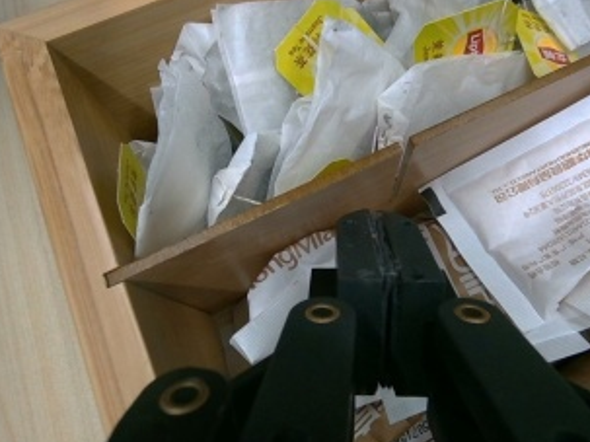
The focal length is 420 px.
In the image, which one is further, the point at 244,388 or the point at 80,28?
the point at 80,28

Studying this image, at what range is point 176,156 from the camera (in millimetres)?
109

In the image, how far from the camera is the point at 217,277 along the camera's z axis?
4.56 inches

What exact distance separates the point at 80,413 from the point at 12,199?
9.3 centimetres

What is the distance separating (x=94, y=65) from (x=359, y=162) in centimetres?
8.4

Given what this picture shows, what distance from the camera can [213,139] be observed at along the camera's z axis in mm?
122

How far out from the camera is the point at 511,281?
0.10m

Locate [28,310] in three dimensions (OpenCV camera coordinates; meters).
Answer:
(-0.101, 0.034, 0.172)

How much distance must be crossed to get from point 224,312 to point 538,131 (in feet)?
0.38

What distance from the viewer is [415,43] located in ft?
0.39

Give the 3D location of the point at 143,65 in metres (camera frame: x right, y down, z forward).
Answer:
(-0.046, -0.047, 0.132)

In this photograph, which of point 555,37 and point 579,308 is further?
point 555,37

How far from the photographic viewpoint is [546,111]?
0.366 ft

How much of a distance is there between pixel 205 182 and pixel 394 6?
8.4 centimetres

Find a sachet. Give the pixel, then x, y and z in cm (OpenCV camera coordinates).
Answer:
[291,293], at (-0.1, 1.6, 9.3)

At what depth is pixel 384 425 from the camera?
4.50 inches

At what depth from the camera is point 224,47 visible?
0.12m

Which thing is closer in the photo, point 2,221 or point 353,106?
point 353,106
